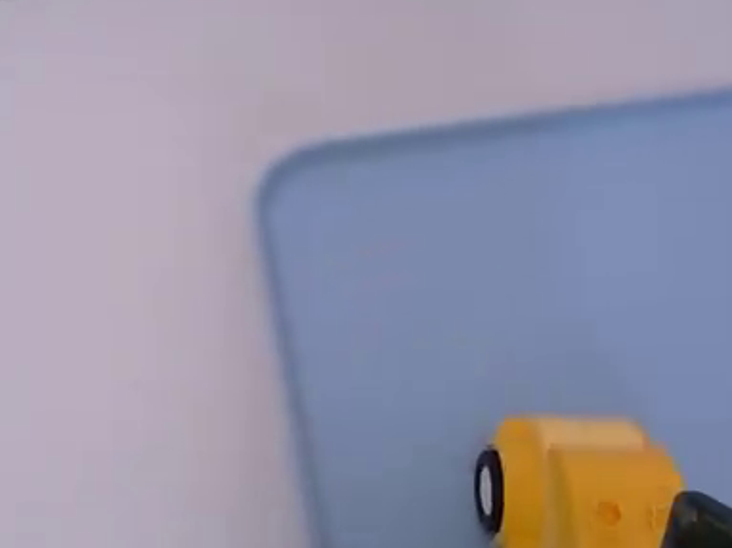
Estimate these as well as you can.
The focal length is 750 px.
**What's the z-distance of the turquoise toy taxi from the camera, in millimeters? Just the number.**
Not in this picture

